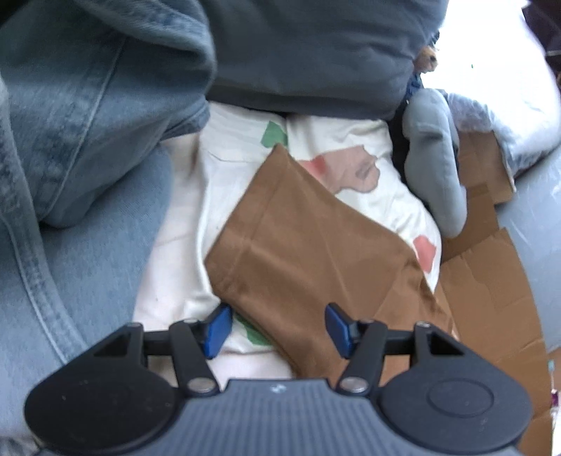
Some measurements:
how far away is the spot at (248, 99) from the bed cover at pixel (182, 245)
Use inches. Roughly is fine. Just about 9 inches.
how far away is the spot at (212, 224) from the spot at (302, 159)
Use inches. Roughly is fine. Just about 7 inches.
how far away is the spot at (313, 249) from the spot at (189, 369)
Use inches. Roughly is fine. Just about 7 inches.
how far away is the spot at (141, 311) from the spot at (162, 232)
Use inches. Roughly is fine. Just about 2 inches.
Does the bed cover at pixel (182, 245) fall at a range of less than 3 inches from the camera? No.
